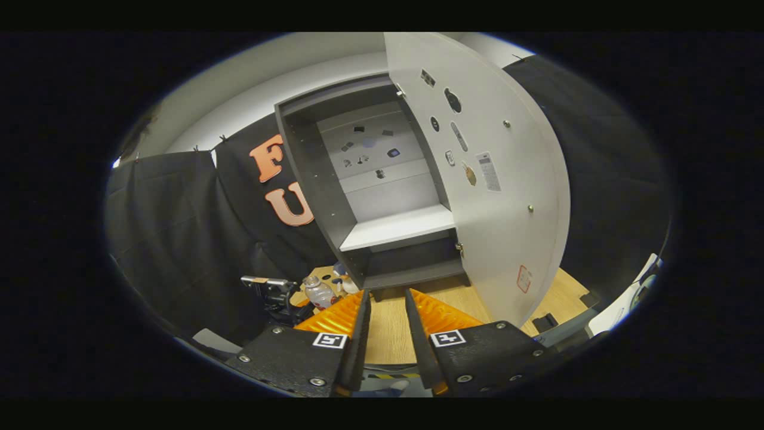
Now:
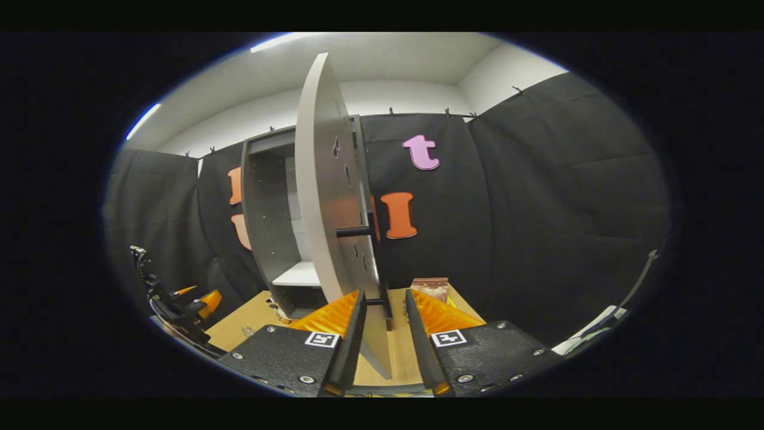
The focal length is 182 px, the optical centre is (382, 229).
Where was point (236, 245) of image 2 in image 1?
[277, 224]
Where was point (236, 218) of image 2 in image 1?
[271, 195]
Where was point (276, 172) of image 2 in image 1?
[314, 133]
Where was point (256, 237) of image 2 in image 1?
[314, 200]
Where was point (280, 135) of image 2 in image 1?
[318, 94]
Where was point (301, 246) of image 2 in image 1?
[357, 206]
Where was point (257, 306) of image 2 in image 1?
[312, 283]
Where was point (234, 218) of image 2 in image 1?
[268, 196]
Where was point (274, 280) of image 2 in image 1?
[342, 246]
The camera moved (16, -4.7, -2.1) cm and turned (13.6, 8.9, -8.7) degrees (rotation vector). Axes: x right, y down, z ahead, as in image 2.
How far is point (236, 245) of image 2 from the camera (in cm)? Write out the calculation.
Same point in image 1: (277, 224)
Lens distortion: too large to triangulate
Depth ~ 91.2 cm
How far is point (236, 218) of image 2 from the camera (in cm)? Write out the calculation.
Same point in image 1: (271, 195)
Lens distortion: too large to triangulate
Depth ~ 88.4 cm
